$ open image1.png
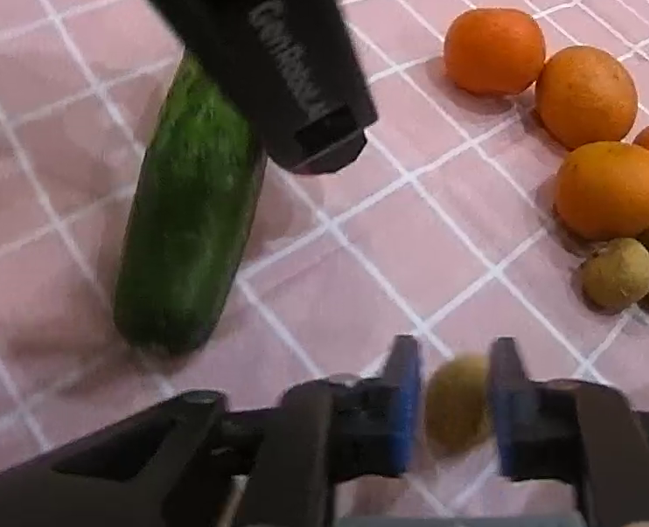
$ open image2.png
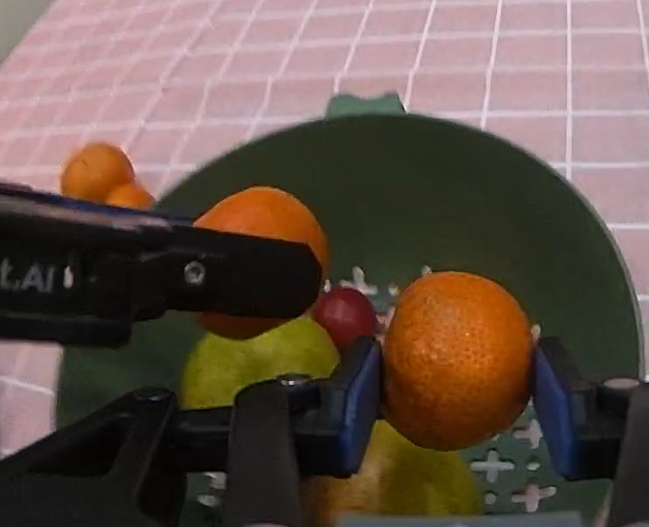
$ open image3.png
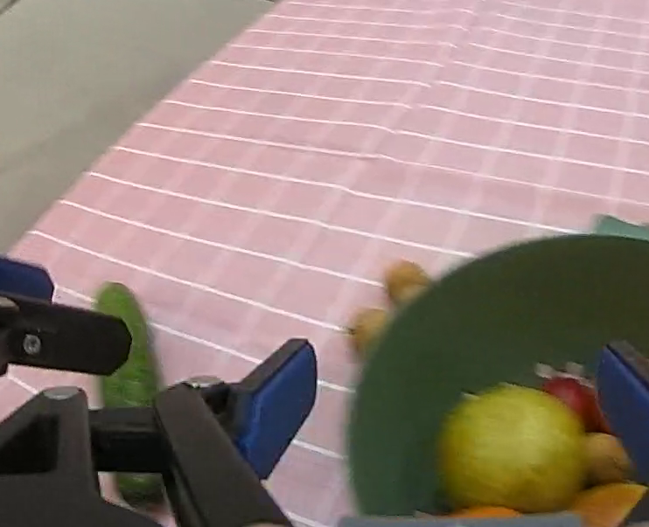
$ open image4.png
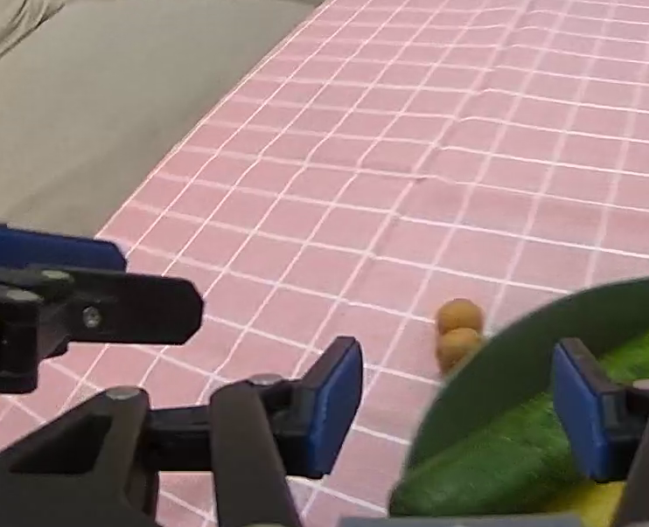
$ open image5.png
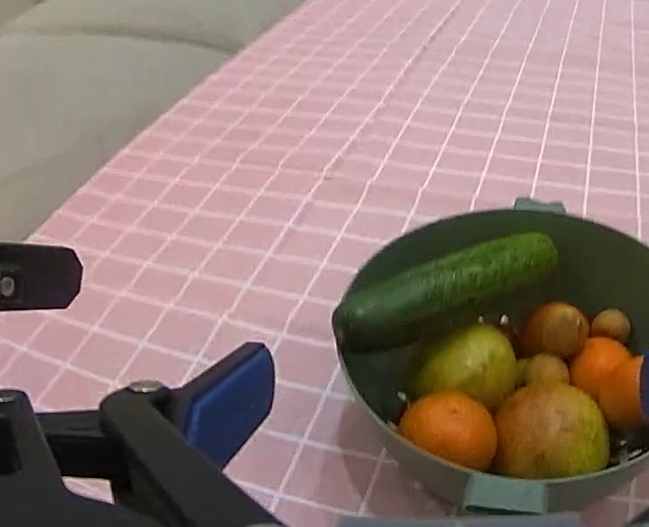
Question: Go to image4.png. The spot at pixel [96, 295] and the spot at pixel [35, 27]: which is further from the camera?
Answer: the spot at pixel [35, 27]

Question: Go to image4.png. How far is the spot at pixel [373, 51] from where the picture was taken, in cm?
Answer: 62.3 cm

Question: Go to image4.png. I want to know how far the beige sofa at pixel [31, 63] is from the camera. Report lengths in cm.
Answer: 84.5 cm

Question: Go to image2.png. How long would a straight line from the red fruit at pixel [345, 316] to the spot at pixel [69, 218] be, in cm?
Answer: 18.3 cm

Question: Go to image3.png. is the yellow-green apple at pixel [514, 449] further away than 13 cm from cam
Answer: yes

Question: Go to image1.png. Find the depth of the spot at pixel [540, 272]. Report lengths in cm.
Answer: 23.0 cm

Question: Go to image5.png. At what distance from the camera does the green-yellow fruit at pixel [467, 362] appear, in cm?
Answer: 33.1 cm

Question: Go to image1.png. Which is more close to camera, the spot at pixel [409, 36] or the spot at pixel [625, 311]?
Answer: the spot at pixel [625, 311]

